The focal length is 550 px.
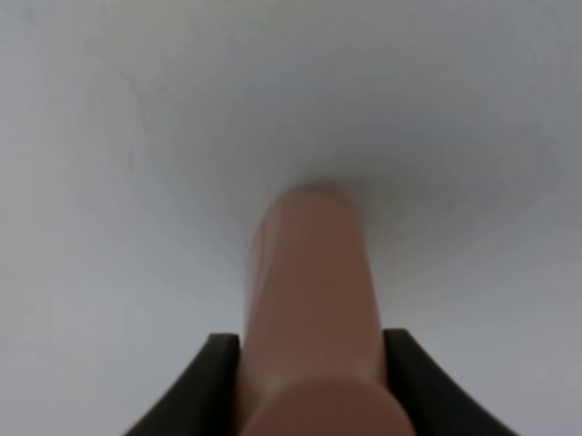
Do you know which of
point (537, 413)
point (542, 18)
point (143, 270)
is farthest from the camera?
point (143, 270)

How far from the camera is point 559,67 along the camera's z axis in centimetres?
13.8

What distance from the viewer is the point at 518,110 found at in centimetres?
14.2

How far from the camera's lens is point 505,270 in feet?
0.525

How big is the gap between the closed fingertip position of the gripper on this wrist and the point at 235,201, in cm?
5.3

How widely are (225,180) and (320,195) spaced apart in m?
0.026

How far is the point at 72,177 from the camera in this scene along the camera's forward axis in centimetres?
15.0

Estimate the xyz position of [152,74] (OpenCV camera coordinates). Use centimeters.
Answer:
(-3.4, -3.7, 13.9)

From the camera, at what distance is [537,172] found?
0.487 ft

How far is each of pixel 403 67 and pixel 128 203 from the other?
8.2 centimetres

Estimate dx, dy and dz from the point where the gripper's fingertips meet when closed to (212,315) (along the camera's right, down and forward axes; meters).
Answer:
(-0.028, -0.002, 0.048)

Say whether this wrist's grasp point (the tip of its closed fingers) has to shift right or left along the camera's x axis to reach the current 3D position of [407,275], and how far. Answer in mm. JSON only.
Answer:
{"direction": "right", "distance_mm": 30}

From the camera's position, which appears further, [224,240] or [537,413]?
[224,240]

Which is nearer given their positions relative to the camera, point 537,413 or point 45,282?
point 537,413

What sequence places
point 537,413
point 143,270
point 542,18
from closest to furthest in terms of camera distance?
point 537,413 < point 542,18 < point 143,270

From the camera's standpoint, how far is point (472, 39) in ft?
0.444

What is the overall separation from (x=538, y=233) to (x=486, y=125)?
0.036m

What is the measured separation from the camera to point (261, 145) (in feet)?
0.479

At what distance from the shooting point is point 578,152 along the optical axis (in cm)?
14.6

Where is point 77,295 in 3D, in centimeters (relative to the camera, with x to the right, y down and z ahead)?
(-6.4, 2.2, 16.6)

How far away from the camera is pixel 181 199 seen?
0.152 meters

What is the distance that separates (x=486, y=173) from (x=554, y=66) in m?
0.031

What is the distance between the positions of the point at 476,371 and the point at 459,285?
32mm

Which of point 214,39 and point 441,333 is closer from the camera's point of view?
point 214,39

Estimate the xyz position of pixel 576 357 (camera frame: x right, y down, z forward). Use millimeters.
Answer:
(89, 42, 171)
